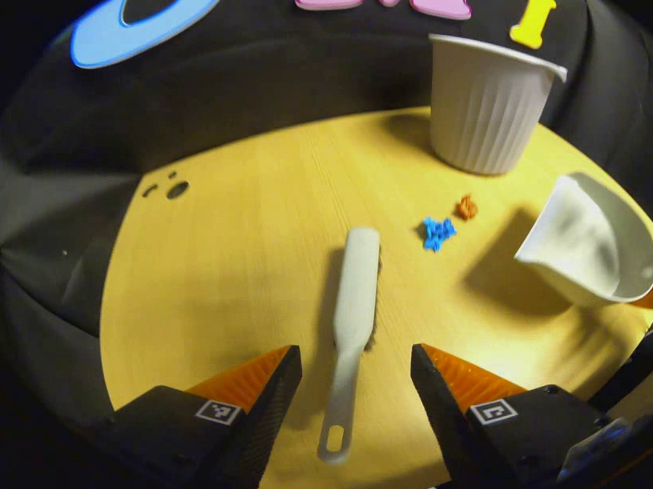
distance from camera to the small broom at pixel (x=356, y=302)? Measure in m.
~0.215 m

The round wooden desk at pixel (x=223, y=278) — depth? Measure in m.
~0.332 m

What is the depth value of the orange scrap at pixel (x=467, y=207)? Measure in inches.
~12.7 in

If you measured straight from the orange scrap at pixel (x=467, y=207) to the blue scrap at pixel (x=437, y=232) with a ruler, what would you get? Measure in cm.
~7.3 cm

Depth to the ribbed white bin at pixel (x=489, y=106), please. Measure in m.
~0.267 m

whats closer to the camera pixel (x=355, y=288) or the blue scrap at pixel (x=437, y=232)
Pixel (x=355, y=288)

